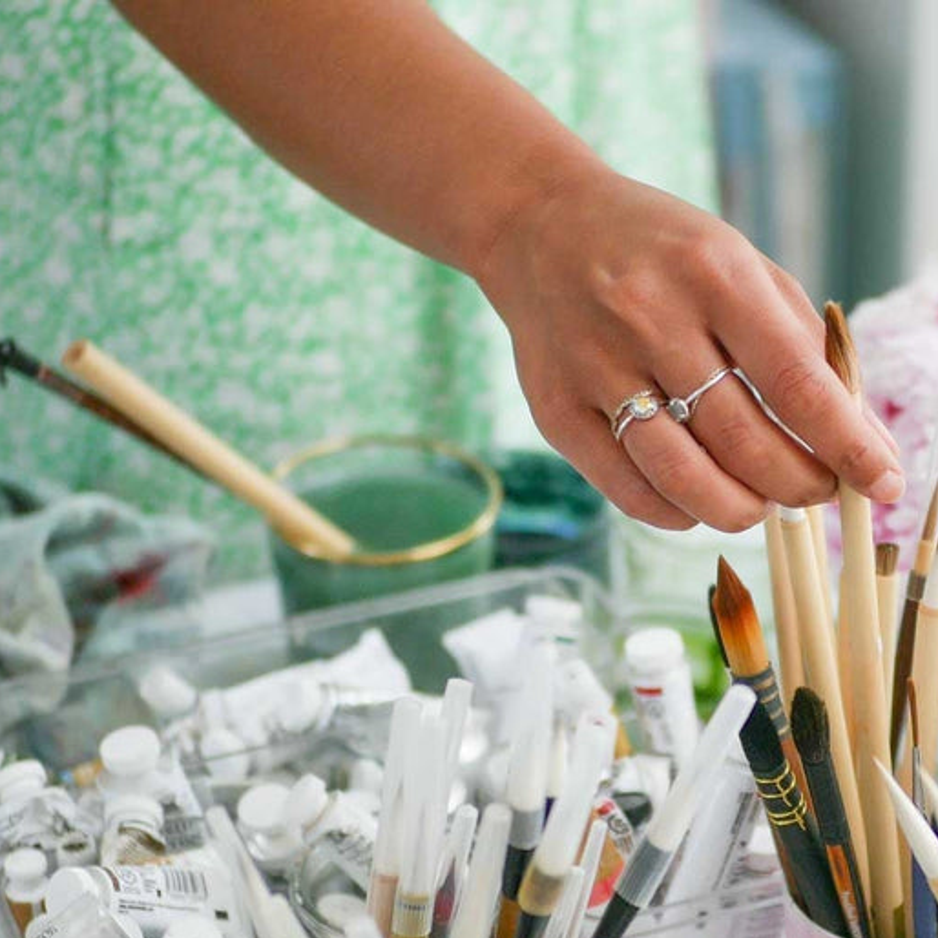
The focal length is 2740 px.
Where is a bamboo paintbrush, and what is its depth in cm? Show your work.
Location: (865, 667)
Opposite edges: (834, 307), (887, 935)
Apparent size = √((887 - 834)² + (935 - 307)²) = 630 px
Actual size ≈ 21.3 cm
Distance from the camera = focal length · actual size / apparent size = 2740 · 21.3 / 630 = 92.6 cm
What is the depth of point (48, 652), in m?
1.187
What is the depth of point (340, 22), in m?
1.139
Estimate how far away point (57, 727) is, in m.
1.159
